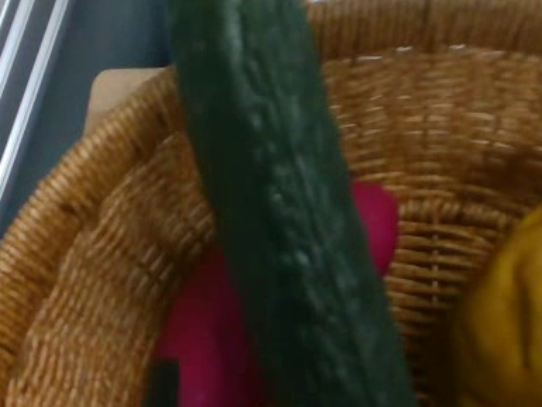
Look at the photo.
Depth of the spot at 515,171 from the viewer in inches? Roughly is fine. Format: JSON Answer: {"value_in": 11}
Quick one: depth of the spot at 280,283 in inches? Roughly is fine. Format: JSON Answer: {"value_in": 8}
What depth would a depth sensor at the camera report for the spot at 375,144 in inches? Roughly is fine. Format: JSON Answer: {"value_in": 11}
Guess how far the spot at 387,42 is from the lens. Use inches. Roughly is fine. Format: JSON Answer: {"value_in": 10}
